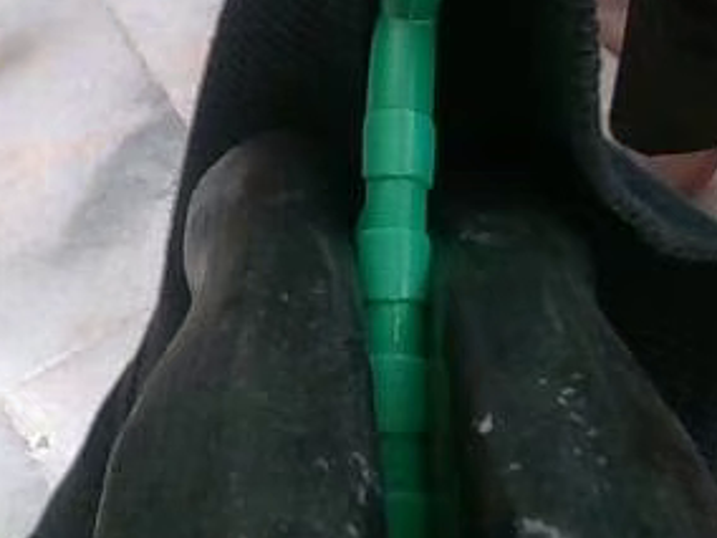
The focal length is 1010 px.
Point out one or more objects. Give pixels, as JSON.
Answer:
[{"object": "green hanger", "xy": [410, 49]}]

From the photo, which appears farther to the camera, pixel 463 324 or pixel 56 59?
pixel 56 59

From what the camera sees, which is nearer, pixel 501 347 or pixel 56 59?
pixel 501 347

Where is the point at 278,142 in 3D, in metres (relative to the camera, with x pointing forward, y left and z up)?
(0.089, 0.007, 0.011)

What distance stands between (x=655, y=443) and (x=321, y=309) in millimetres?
22

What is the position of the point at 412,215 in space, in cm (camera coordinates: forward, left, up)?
(7.9, -0.4, 0.4)

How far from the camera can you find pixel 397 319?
0.075 meters

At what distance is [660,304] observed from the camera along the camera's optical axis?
0.311 ft

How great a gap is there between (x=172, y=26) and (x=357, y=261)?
3.350 feet

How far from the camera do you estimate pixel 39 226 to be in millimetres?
921

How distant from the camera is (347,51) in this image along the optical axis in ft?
0.278

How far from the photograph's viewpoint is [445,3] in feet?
0.275

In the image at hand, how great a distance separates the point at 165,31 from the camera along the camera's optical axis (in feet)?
3.417

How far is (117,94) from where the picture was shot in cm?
99.9

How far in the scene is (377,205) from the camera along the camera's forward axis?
8.0 cm

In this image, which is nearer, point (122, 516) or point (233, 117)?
point (122, 516)

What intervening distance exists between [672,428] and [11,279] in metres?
0.892
